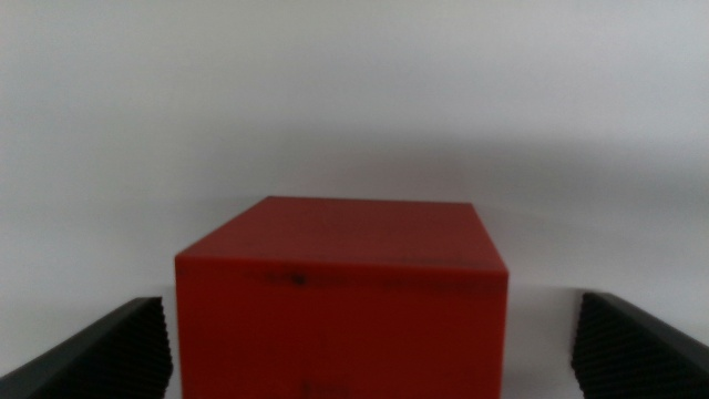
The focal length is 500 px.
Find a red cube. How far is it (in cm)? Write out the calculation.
Pixel: (343, 292)
Edge pixels: (177, 298), (505, 298)
Size in the image = 505 - 177 = 328 px
Physical size ~ 5.5 cm
Depth = focal length * physical size / size in the image = 500 * 5.5 / 328 = 8.4 cm
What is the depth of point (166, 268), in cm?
13.0
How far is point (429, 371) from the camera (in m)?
0.084
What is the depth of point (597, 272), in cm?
12.2
